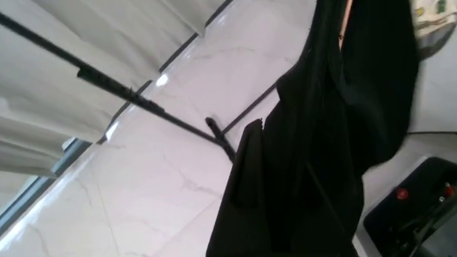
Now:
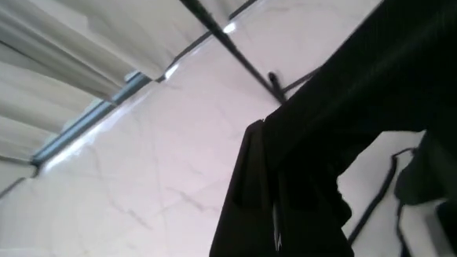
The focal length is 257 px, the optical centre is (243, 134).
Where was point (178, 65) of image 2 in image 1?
[118, 123]
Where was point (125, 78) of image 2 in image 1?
[62, 147]
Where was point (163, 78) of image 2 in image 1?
[104, 139]
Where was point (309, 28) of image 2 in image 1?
[234, 71]
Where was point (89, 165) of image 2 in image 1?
[35, 248]
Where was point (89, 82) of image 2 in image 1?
[21, 159]
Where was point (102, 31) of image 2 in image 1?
[26, 108]
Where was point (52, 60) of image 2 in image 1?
out of view
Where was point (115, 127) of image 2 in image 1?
[59, 200]
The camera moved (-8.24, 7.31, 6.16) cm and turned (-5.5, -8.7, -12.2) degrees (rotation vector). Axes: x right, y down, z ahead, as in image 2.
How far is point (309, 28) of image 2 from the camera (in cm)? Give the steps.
Same point in image 1: (234, 71)
Lens distortion: small
Corrected for the turn = (234, 71) rotated by (5.5, 8.7, 12.2) degrees = (290, 47)
Parallax in x = 290 − 309 = -19 px
Pixels from centre = 290 − 243 = 47 px
Depth = (focal length × move right − pixels from centre × move ahead) / parallax = (257 × (-8.24) − 47 × 6.16) / (-19) = (-2117.68 − 289.52) / (-19) = -2407.2 / (-19) = 126.7 cm
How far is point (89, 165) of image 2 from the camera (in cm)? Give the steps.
Same point in image 1: (35, 248)
Lens distortion: small
Corrected for the turn = (35, 248) rotated by (5.5, 8.7, 12.2) degrees = (83, 174)
Parallax in y = 174 − 165 = 9 px, too small to triangulate
Depth ≈ 178.6 cm
